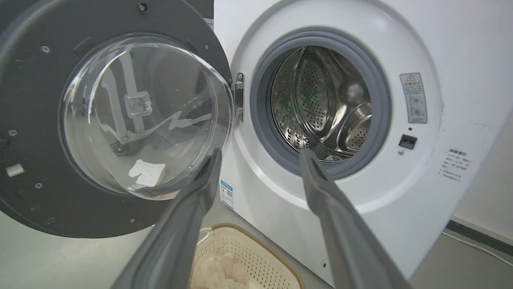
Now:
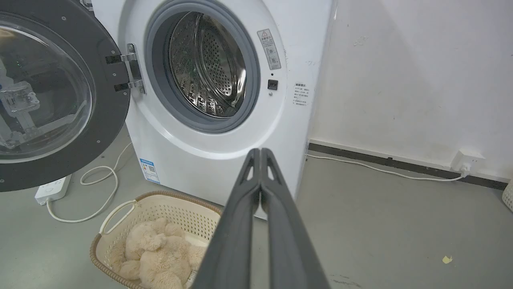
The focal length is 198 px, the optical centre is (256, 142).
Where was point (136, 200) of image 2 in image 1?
[212, 229]
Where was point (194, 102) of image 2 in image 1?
[284, 134]
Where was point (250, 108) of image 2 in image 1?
[365, 161]
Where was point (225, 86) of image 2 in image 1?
[317, 119]
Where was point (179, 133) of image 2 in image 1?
[266, 167]
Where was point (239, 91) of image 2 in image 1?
[332, 127]
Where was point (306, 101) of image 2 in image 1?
[461, 175]
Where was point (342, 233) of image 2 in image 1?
out of view
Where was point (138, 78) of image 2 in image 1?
[240, 106]
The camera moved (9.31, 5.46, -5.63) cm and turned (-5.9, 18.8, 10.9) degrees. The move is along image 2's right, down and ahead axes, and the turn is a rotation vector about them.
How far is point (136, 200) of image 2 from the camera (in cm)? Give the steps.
Same point in image 1: (212, 229)
Lens distortion: small
Without the rotation = (212, 229) rotated by (5.9, -18.8, -10.9) degrees = (158, 228)
Parallax in y = 228 − 200 = 28 px
Pixels from centre = 228 − 142 = 86 px
Depth = (focal length × move down − pixels from centre × move ahead) ÷ parallax = (198 × 5.46 − 86 × (-5.63)) ÷ 28 = (1081.08 − (-484.18)) ÷ 28 = 1565.26 ÷ 28 = 55.9 cm
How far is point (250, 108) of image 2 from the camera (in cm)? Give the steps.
Same point in image 1: (365, 161)
Lens distortion: small
Without the rotation = (365, 161) rotated by (5.9, -18.8, -10.9) degrees = (291, 127)
Parallax in x = 291 − 250 = 41 px
Pixels from centre = 291 − 256 = 35 px
Depth = (focal length × move right − pixels from centre × move ahead) ÷ parallax = (198 × 9.31 − 35 × (-5.63)) ÷ 41 = (1843.38 − (-197.05)) ÷ 41 = 2040.43 ÷ 41 = 49.8 cm
